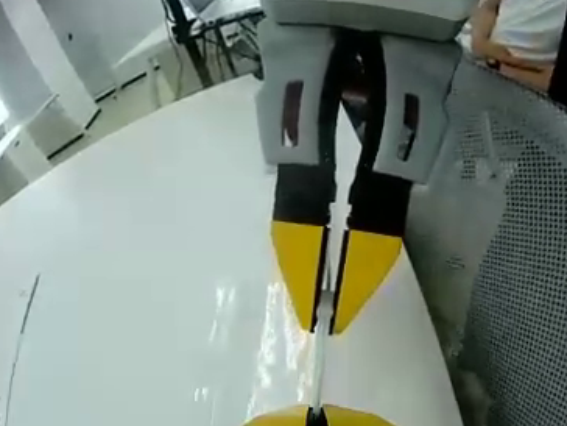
### How much distance separates the camera from the white table at <114, 344>, in cm?
32.4

### How much distance separates the camera from the point at <535, 376>, in cm?
15.8

### How much distance separates the camera from the point at <427, 408>, in cm?
19.5

### How much distance separates the camera from the point at <72, 128>, in cm?
328.0

### How much distance separates the camera from the point at <376, 262>, in cm?
13.5

### How much distance separates the camera from the point at <306, 63>, in cm?
12.2

